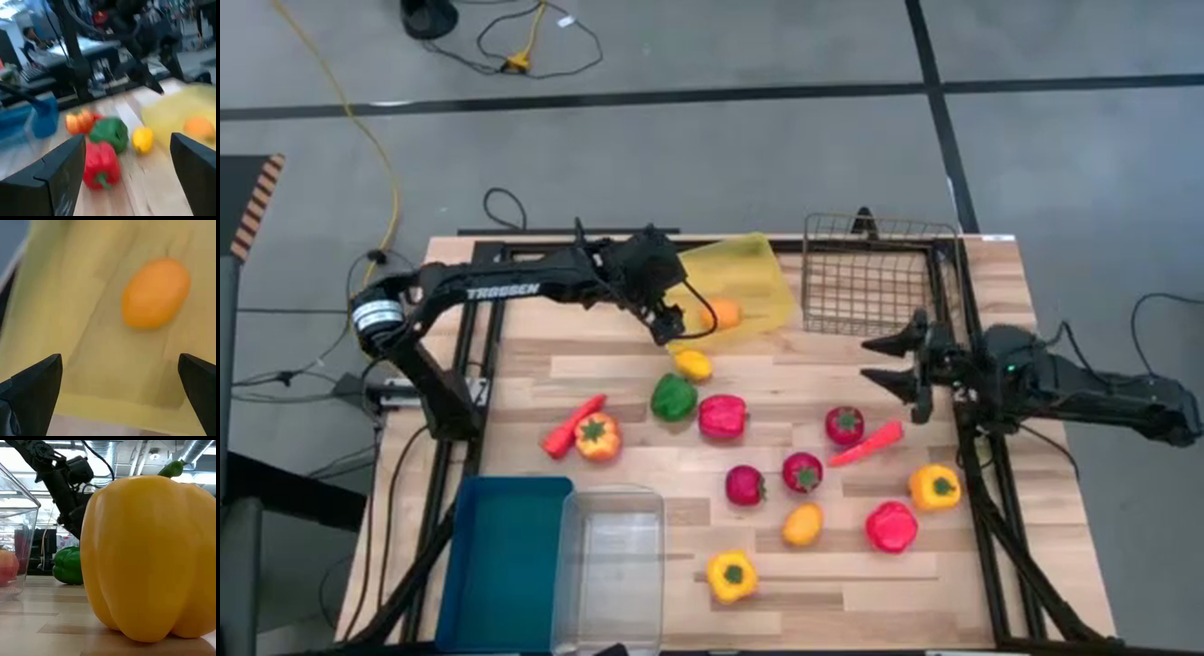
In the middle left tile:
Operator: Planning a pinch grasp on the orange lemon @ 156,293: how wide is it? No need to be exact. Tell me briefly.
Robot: Somewhere near 5 cm.
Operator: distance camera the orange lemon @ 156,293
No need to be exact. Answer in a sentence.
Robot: The camera is 18 cm from the orange lemon @ 156,293.
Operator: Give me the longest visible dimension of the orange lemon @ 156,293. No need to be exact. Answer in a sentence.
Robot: That's around 8 cm.
